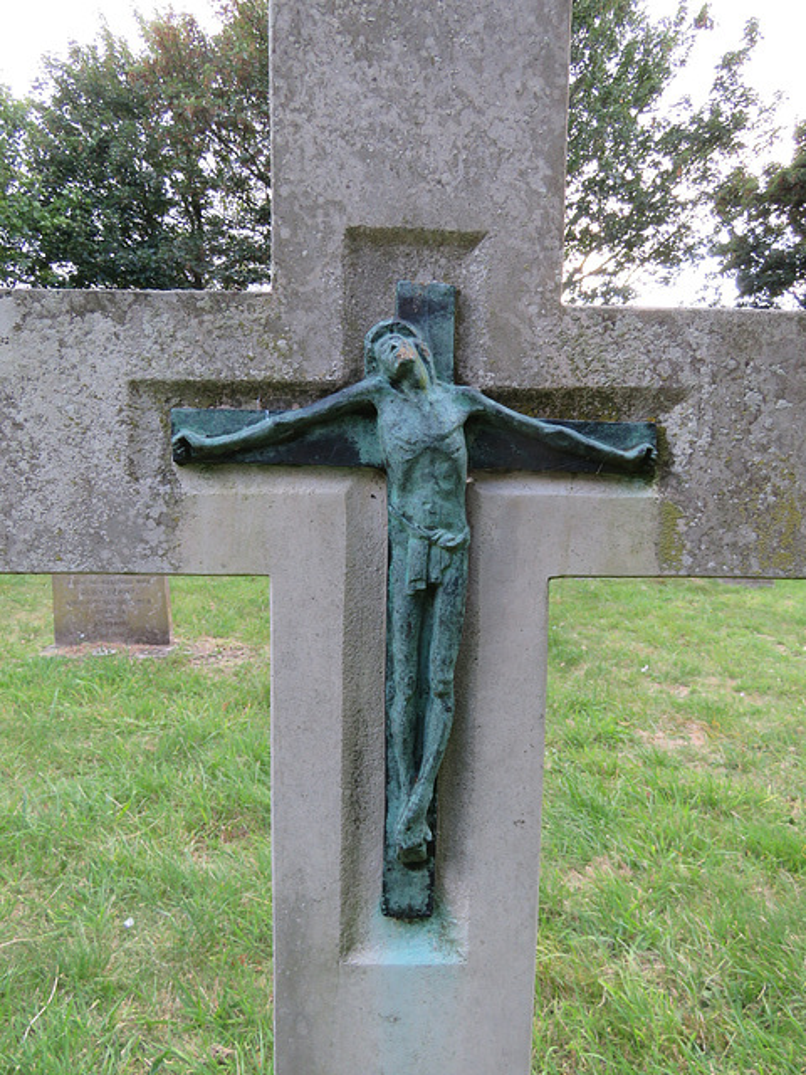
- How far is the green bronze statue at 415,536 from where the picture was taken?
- 63.8 centimetres
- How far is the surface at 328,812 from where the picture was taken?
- 68.9 centimetres
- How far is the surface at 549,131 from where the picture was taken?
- 65.7 centimetres
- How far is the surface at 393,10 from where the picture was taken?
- 64.1 centimetres
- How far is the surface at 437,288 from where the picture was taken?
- 66.0 centimetres
